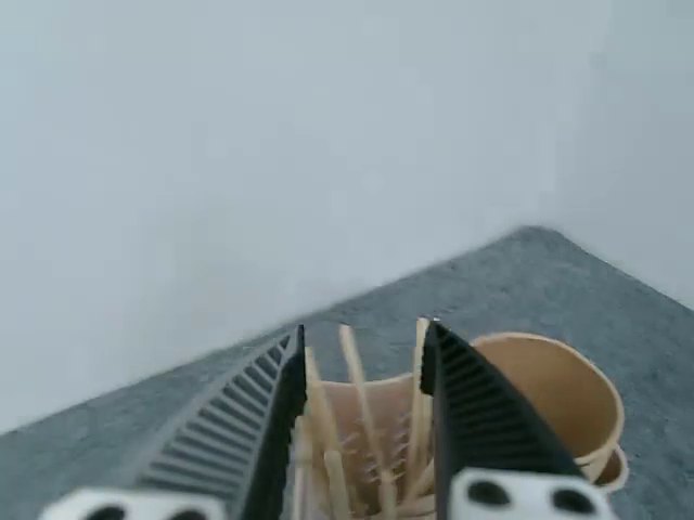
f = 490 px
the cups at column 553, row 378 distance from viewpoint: 9.7 inches.
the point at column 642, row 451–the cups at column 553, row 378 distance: 9.3 inches.
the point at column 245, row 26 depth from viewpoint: 13.4 inches.
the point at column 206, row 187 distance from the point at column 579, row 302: 16.7 inches.
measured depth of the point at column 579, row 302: 21.9 inches.
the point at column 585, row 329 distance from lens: 20.4 inches.
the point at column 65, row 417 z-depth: 16.0 inches.
